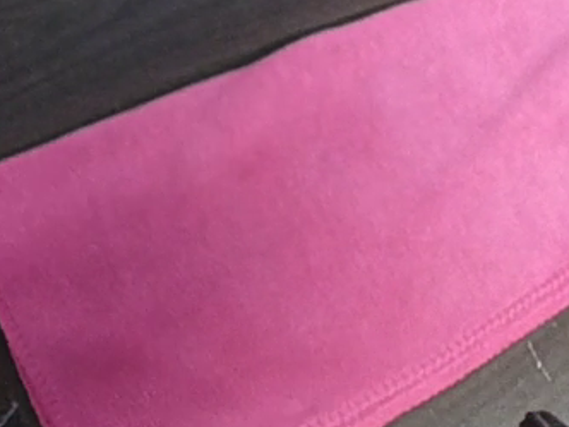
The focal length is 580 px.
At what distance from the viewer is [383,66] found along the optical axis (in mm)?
237

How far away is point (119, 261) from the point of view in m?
0.211

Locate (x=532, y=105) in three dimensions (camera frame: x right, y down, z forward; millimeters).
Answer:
(110, -46, 236)

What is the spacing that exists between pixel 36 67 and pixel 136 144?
0.205 ft

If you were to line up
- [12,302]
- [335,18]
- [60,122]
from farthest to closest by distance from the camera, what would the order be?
1. [335,18]
2. [60,122]
3. [12,302]

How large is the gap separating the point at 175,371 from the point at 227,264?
4.3cm

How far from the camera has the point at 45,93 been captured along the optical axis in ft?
0.754

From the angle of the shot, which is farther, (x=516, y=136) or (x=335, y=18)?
(x=335, y=18)

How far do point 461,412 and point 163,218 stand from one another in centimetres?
13.5

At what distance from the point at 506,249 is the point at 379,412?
7.9 cm

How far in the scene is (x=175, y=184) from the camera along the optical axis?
0.218 meters

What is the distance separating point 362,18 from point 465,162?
8.2 centimetres

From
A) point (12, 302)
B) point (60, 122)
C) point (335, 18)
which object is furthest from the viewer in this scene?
point (335, 18)

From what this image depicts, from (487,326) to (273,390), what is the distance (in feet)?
0.275

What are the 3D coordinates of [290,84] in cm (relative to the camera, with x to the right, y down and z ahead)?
(0.3, -5.2, 22.9)

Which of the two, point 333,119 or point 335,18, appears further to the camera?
point 335,18

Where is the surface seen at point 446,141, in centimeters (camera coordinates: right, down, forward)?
(6.7, -2.9, 23.1)

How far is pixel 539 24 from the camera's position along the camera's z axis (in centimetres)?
25.5

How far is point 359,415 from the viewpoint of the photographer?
0.652 feet

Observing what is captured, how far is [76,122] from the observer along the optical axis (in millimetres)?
227

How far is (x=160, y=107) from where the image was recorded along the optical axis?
0.752 ft

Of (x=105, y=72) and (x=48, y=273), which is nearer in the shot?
(x=48, y=273)

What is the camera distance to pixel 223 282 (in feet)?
0.686
